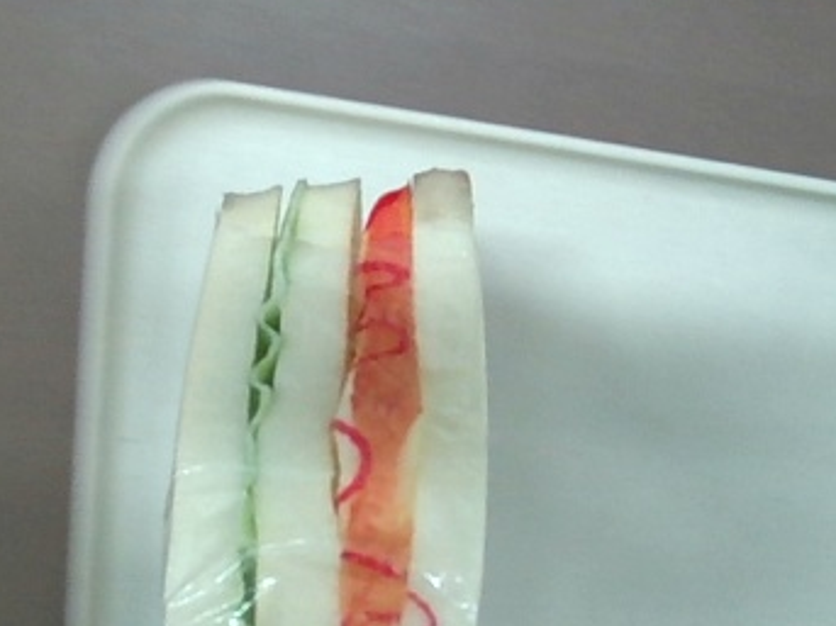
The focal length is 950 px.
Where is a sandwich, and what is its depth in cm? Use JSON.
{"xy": [332, 559], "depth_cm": 12.7}
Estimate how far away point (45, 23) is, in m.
0.24
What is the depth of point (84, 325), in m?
0.27
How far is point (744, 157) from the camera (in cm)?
24.3
